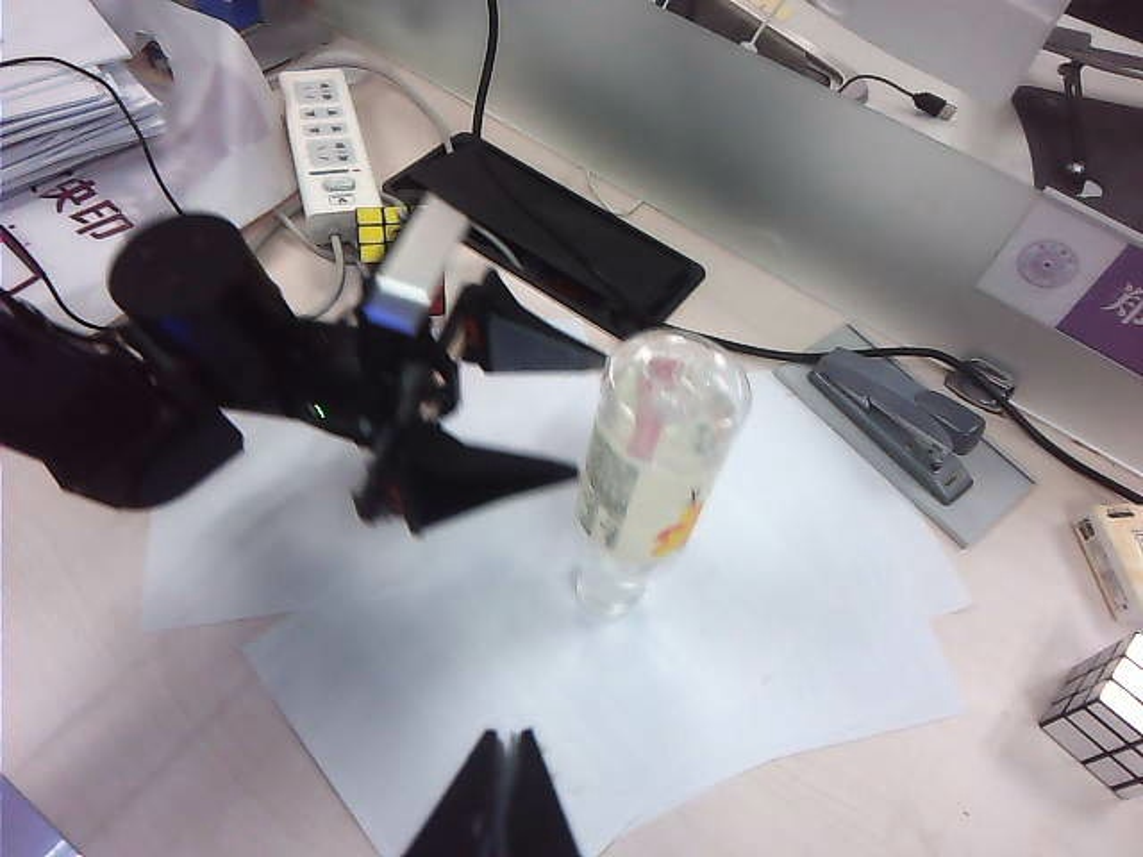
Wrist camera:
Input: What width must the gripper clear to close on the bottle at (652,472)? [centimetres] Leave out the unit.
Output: 5.9
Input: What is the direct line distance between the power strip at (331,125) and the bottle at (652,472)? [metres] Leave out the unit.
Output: 0.478
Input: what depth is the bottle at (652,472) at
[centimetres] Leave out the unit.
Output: 33.8
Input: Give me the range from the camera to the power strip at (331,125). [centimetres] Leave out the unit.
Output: 66.3
